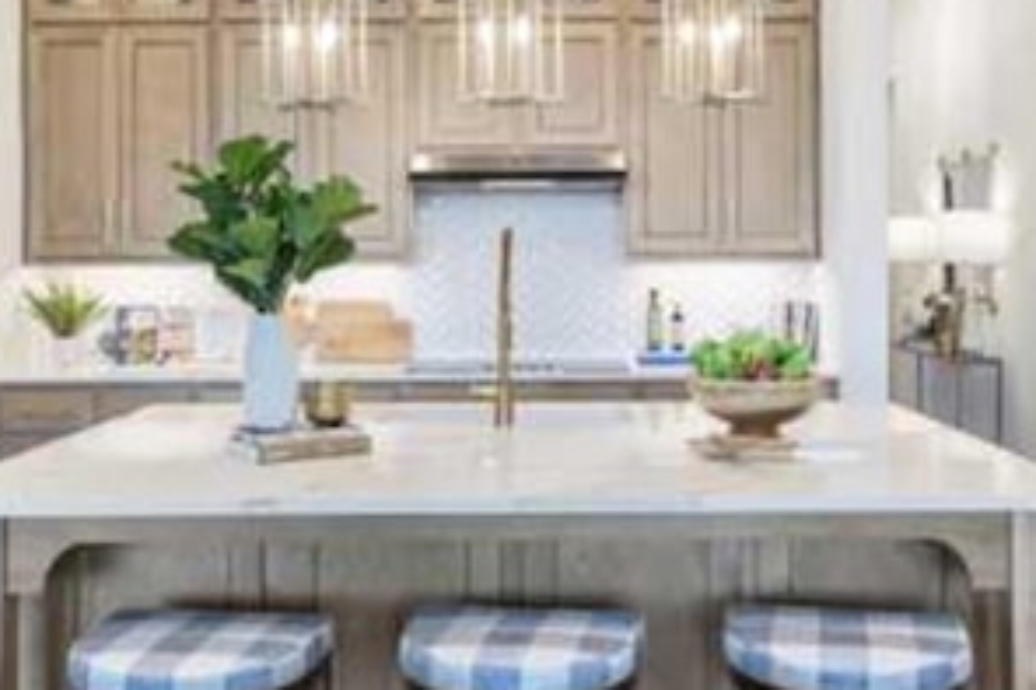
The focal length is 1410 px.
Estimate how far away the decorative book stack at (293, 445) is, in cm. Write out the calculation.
Edges: (235, 446), (371, 438)
Physical span ≈ 29.4 cm
Span in pixels = √((371 − 235)² + (446 − 438)²) = 136 px
Depth = focal length × physical span ÷ span in pixels = 1410 × 29.4 ÷ 136 = 304.8 cm
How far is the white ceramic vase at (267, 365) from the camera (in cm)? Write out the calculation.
Edges: (268, 312), (268, 432)
Physical span ≈ 26.4 cm
Span in pixels = 432 − 312 = 120 px
Depth = focal length × physical span ÷ span in pixels = 1410 × 26.4 ÷ 120 = 310.2 cm
